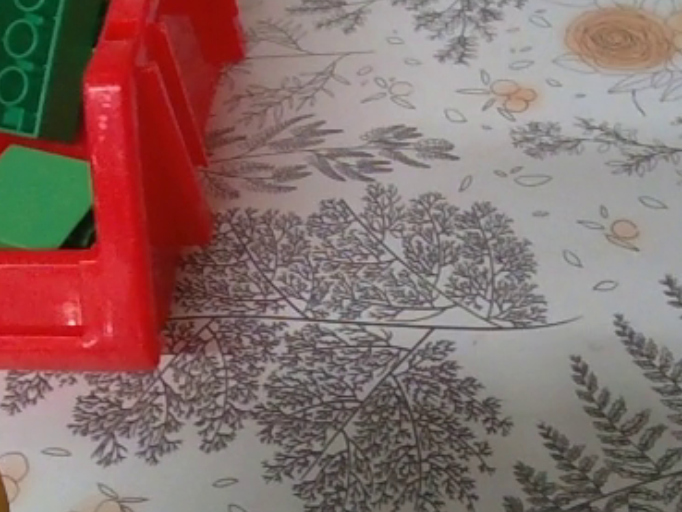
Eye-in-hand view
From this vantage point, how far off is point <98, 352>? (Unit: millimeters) 169
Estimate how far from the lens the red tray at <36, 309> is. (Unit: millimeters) 170
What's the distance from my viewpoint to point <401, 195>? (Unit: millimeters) 228
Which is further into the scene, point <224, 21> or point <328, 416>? point <224, 21>
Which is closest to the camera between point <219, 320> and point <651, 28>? point <219, 320>
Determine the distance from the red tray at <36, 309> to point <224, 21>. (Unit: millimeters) 134
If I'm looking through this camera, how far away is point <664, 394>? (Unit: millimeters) 180
